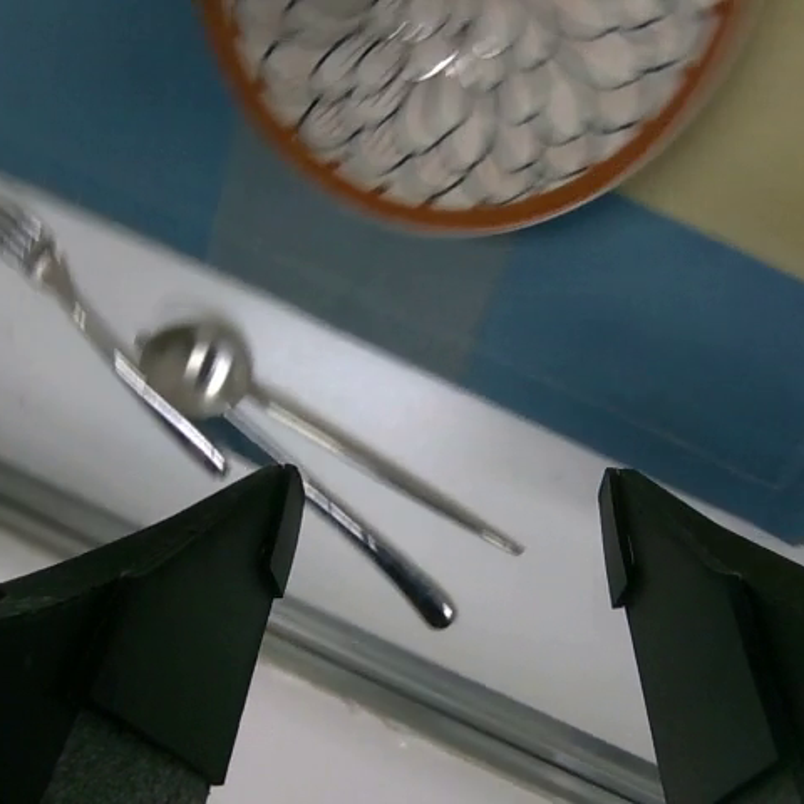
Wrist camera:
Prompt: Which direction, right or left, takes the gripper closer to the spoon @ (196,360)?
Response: left

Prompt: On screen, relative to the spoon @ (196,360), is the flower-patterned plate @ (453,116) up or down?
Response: up

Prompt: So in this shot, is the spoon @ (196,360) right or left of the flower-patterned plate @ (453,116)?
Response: left

